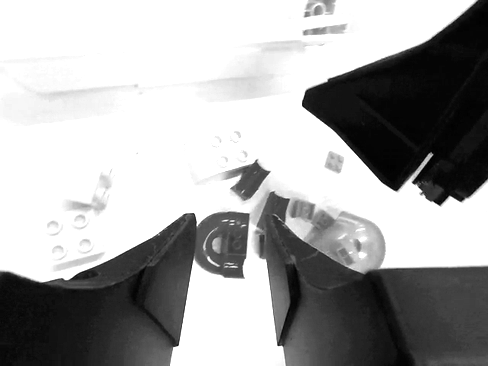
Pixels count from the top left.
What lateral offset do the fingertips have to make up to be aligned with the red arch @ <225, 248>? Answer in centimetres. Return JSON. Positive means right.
{"right_cm": -0.9}

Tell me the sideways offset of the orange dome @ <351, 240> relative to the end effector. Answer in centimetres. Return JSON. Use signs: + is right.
{"right_cm": 9.0}

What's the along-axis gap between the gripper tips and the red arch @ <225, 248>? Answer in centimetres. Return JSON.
{"value_cm": 2.2}

